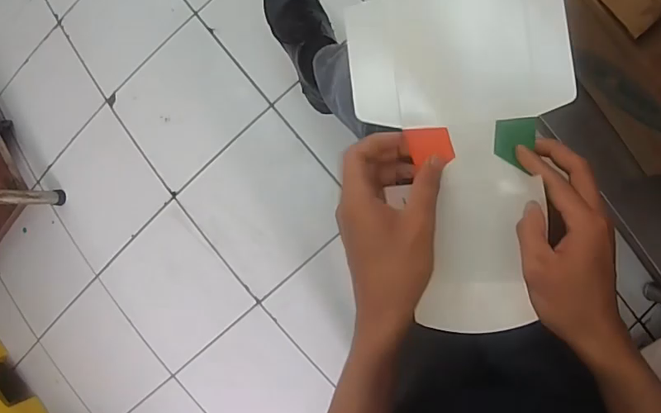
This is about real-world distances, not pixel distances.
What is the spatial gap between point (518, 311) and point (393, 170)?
0.150 meters

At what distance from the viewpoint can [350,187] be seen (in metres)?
0.363

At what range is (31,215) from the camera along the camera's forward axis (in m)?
1.180

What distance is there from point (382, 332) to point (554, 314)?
12.1 centimetres

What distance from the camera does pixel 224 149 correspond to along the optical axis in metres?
1.076

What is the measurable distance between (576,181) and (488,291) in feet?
0.359

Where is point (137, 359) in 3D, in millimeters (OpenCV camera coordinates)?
(-476, 376, 1143)

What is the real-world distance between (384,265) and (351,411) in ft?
0.379

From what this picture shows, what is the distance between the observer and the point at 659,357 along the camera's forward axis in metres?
0.824

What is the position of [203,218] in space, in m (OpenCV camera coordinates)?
(-0.277, 0.028, 1.086)

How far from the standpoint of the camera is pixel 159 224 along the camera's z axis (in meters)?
1.115

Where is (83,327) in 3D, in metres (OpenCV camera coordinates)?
(-0.636, 0.316, 1.163)

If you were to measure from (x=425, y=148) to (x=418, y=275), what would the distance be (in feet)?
0.331

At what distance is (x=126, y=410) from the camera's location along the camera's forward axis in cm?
115.4

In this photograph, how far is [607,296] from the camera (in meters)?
0.313

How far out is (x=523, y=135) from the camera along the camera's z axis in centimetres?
36.5

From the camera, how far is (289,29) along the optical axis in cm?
85.0
